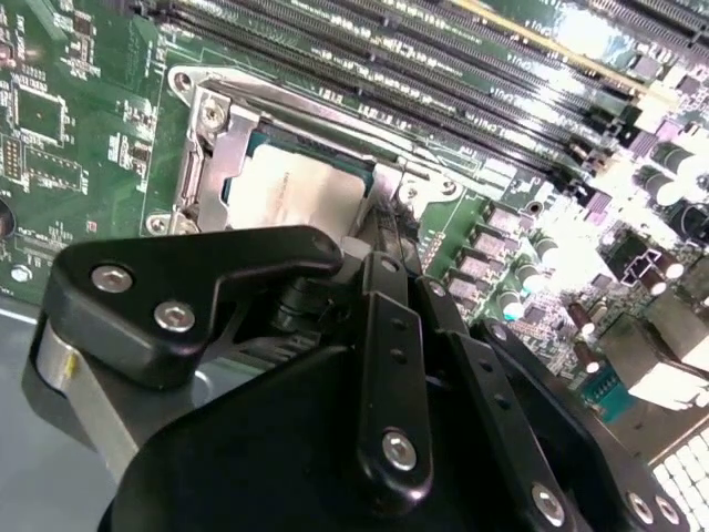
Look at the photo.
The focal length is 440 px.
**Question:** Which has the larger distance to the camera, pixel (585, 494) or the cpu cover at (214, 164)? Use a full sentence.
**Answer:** Measured from the camera, the farther of pixel (585, 494) and the cpu cover at (214, 164) is the cpu cover at (214, 164).

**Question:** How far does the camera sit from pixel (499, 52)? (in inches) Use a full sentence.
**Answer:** The camera is separated from pixel (499, 52) by 5.1 in.

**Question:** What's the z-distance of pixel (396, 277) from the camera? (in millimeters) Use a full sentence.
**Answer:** Pixel (396, 277) lies at roughly 116 mm from the camera.

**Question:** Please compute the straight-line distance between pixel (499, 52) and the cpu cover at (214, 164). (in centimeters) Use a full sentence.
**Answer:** Between pixel (499, 52) and the cpu cover at (214, 164), the distance is 9.6 cm.

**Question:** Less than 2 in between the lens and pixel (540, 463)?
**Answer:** No

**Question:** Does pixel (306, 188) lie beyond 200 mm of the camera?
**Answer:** No

